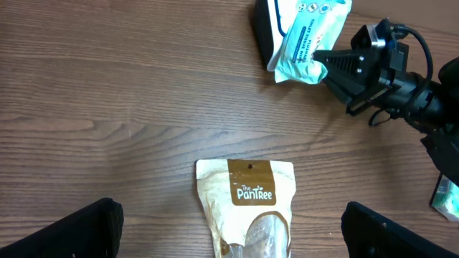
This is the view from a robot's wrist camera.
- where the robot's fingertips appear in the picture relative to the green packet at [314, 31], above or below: below
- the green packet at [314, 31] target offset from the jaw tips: 110 millimeters to the right, 55 millimeters up, 260 millimeters forward
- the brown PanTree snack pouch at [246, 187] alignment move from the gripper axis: 21 millimeters to the right, 136 millimeters down
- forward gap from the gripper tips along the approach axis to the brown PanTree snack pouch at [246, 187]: 178 millimeters
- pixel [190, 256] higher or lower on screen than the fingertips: lower
